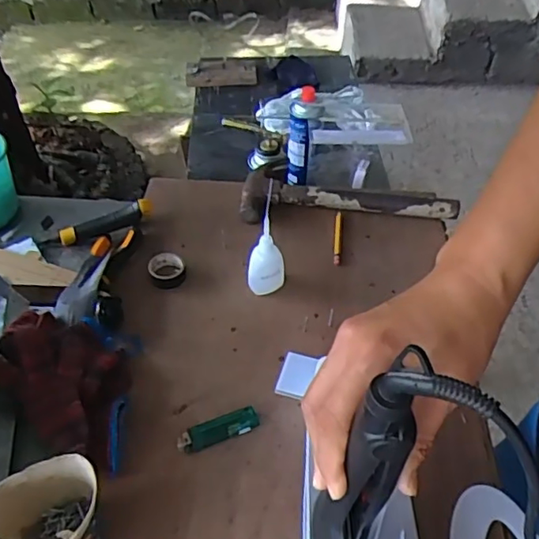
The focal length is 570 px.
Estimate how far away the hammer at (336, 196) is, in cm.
81.4
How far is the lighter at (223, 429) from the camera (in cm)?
56.3
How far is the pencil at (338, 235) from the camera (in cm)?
76.0
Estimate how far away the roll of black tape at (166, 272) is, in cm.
70.5
